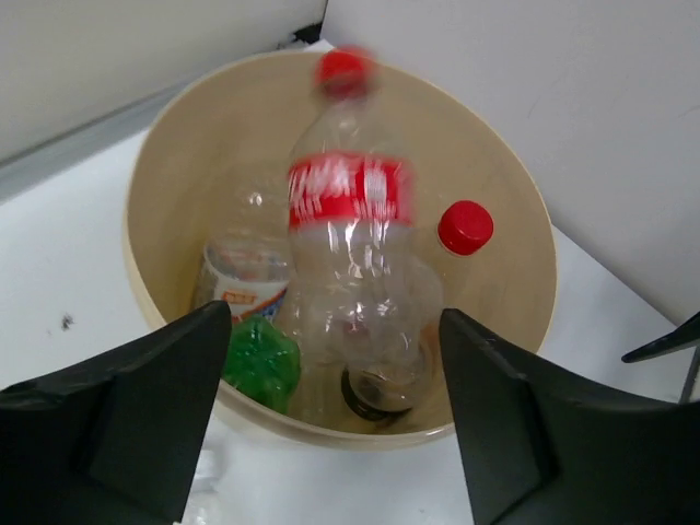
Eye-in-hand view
How far away from the viewer does the red-capped bottle at (466, 228) sit? Use millimeters. Roughly is fine. Format: JSON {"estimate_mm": 259}
I'm checking: the green bottle at (260, 364) further than 600 mm from the camera? Format: JSON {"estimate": false}
how far is the bin at (144, 208) from the red-capped bottle at (466, 228) in real life
Use millimeters. Roughly is fine. Format: JSON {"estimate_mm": 180}
Looking at this photo, what's the depth of the pale label at (246, 287)? Use millimeters. Roughly is fine. Format: JSON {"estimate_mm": 316}
